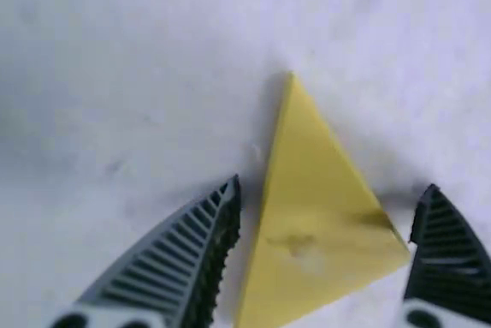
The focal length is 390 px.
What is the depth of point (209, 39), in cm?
10.3
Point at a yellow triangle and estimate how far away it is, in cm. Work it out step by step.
Position in the image: (327, 240)
Endpoints: (263, 201), (394, 228)
Size in pixels = √((394 − 263)² + (228 − 201)²) = 134 px
Physical size ≈ 4.0 cm
Depth = focal length × physical size / size in pixels = 390 × 4.0 / 134 = 11.6 cm
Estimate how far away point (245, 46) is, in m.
0.10
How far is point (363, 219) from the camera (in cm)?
11.6
